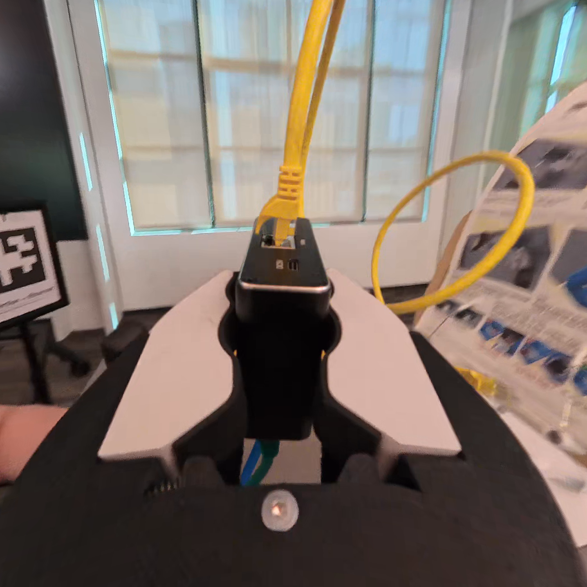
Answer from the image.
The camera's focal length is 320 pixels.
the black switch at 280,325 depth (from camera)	0.094 m
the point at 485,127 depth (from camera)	2.919 m
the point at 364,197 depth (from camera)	3.289 m
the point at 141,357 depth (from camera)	0.083 m
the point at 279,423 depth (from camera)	0.111 m
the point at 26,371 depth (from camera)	1.987 m
